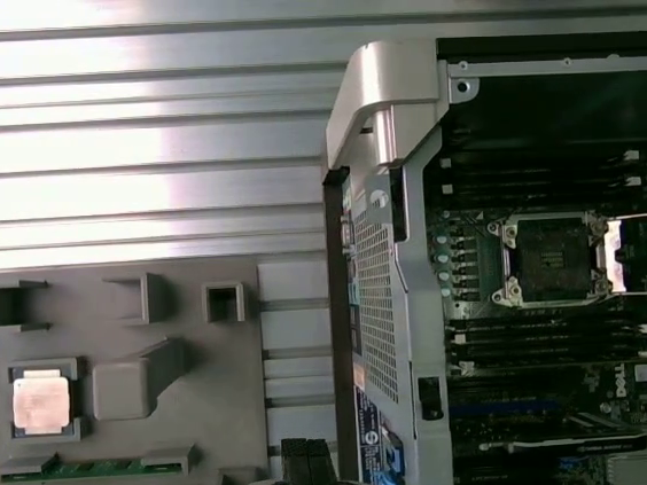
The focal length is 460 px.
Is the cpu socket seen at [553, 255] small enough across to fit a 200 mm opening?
Yes.
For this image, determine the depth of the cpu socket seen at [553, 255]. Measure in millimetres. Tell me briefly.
The distance from the camera to the cpu socket seen at [553, 255] is 360 mm.
